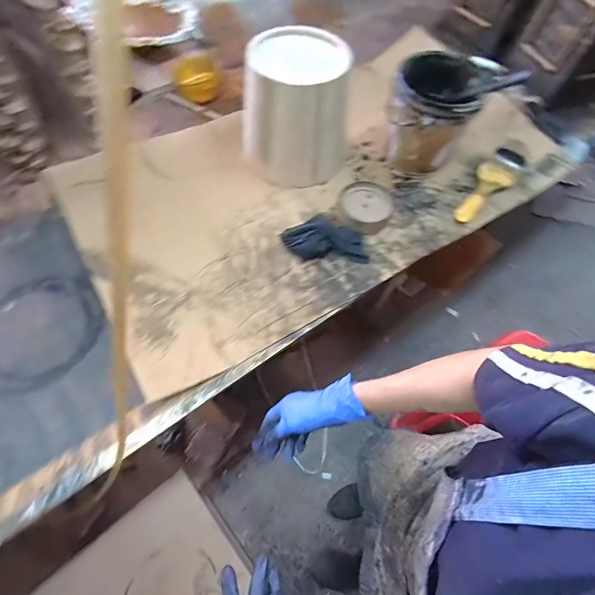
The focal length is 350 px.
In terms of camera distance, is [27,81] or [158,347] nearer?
[158,347]

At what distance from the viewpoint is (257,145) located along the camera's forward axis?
27.74 inches

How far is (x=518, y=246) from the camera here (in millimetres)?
1610

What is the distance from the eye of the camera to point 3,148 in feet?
2.112

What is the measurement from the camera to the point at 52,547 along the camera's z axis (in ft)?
2.968

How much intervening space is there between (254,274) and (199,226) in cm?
14.9

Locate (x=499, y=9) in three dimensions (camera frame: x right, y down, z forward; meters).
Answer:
(0.525, -0.747, 0.918)

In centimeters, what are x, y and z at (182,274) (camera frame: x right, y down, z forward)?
(-20.2, -4.0, 62.2)

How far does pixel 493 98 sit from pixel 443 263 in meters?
0.712

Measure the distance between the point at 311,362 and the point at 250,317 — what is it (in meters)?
0.768

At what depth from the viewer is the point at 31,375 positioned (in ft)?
1.687

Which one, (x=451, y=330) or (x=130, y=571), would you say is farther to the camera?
(x=451, y=330)

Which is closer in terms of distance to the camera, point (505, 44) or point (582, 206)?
point (505, 44)

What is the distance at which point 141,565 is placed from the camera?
2.227 feet

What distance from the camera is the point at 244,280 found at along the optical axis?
63.0 centimetres

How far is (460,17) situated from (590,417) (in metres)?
1.154

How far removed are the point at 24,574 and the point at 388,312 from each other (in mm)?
1384

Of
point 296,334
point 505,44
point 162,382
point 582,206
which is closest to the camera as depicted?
point 162,382

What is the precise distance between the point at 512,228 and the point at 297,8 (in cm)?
128.0

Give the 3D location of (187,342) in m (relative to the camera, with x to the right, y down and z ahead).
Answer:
(-0.174, 0.071, 0.558)

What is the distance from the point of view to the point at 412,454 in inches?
22.08

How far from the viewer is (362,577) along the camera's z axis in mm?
674

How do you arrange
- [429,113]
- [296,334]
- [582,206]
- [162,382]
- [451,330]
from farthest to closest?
[582,206] → [451,330] → [429,113] → [296,334] → [162,382]
